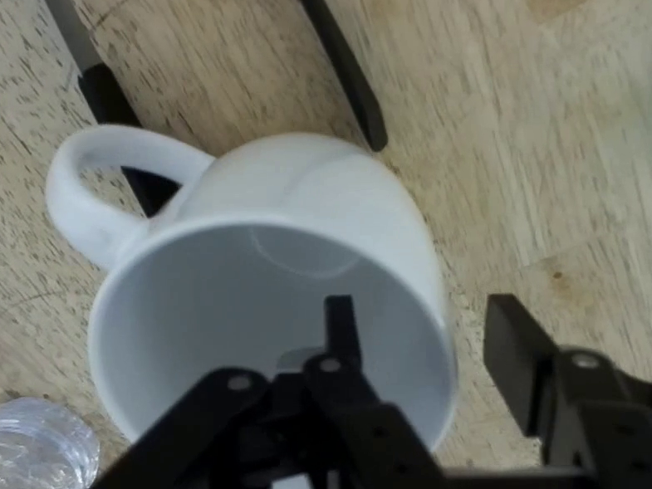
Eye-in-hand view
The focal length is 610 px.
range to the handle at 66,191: 6.8 inches
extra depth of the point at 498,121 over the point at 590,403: 4.9 inches
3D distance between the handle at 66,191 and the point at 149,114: 2.9 inches
